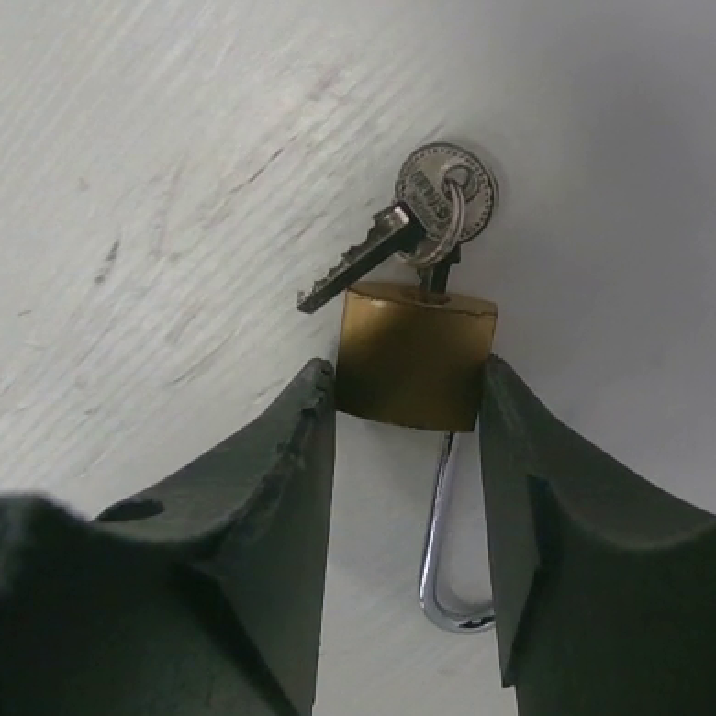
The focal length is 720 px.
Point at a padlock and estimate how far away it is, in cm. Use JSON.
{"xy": [417, 346], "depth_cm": 13.8}
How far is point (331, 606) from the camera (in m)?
0.169
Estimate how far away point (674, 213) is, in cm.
14.1
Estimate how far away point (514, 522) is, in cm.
9.9
